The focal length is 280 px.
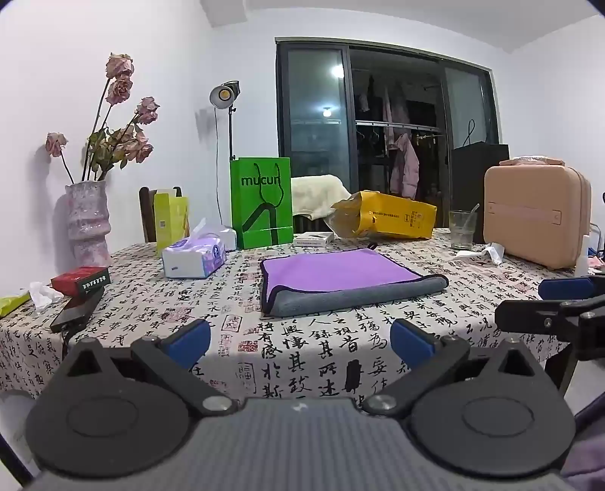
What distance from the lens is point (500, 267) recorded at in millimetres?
514

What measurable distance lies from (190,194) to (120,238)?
0.864 metres

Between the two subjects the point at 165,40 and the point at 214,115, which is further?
the point at 214,115

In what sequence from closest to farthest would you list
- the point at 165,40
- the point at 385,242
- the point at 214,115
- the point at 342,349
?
the point at 342,349
the point at 385,242
the point at 165,40
the point at 214,115

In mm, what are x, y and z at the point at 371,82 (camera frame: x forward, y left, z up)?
(2913, -850, 2046)

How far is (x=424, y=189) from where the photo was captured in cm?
349.7

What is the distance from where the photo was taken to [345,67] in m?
2.155

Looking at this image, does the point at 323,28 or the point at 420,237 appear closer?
the point at 420,237

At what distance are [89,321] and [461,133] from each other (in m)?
3.077

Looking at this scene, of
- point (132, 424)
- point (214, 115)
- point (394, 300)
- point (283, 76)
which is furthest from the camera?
point (283, 76)

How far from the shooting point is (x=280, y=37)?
6.470 feet

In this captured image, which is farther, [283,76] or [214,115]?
[283,76]

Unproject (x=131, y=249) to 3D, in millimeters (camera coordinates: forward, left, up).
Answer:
(885, 609, 5)

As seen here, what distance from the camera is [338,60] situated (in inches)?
84.55

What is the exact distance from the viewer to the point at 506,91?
216.8 centimetres

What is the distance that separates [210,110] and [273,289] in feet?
6.625

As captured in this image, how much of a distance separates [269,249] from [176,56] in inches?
56.41

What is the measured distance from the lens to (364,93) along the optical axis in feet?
9.827

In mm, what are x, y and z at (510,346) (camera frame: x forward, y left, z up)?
(72, -70, -32)

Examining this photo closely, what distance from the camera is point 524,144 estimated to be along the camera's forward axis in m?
2.304

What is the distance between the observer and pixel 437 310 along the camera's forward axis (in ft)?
1.166

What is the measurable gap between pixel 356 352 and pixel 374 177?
137.28 inches

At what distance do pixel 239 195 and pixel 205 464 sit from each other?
2.630 feet
